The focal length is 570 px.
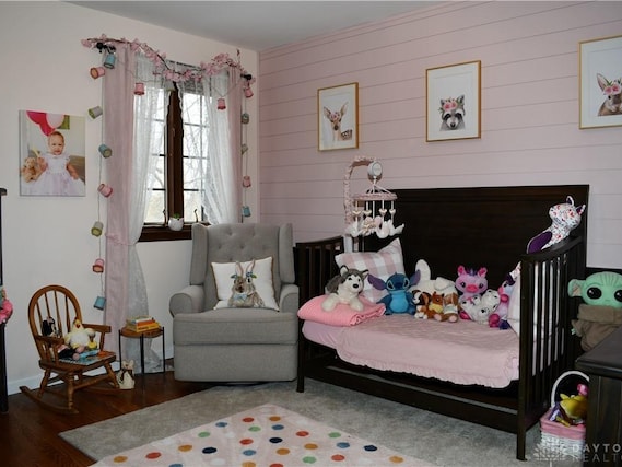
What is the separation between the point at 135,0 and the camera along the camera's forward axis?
359 centimetres

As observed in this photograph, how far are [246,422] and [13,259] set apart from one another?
5.71 ft

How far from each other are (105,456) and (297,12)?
2.94 m

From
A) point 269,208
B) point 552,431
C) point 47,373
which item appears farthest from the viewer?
point 269,208

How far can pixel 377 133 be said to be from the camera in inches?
159

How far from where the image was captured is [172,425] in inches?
115

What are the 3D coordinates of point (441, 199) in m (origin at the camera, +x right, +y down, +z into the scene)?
(0.83, -0.22, 3.65)

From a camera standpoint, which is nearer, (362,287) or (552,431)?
(552,431)

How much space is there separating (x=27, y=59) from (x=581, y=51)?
10.5ft

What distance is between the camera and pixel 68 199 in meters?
3.65

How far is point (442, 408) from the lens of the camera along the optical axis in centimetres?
278

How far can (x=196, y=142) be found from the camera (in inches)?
171

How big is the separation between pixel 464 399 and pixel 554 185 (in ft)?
4.40

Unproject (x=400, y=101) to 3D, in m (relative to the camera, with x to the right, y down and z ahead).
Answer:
(0.61, -0.91, 3.90)

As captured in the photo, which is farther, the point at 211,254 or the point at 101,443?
the point at 211,254

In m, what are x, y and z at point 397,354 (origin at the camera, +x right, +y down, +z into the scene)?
(0.43, 0.61, 2.87)

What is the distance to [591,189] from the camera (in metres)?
3.13

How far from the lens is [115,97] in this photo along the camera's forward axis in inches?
150

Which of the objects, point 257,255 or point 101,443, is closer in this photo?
point 101,443

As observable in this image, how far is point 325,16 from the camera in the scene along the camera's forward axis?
3.94m

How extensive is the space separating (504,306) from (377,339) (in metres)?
0.69

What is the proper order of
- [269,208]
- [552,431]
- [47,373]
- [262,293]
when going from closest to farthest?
1. [552,431]
2. [47,373]
3. [262,293]
4. [269,208]

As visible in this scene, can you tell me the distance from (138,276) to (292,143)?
63.3 inches
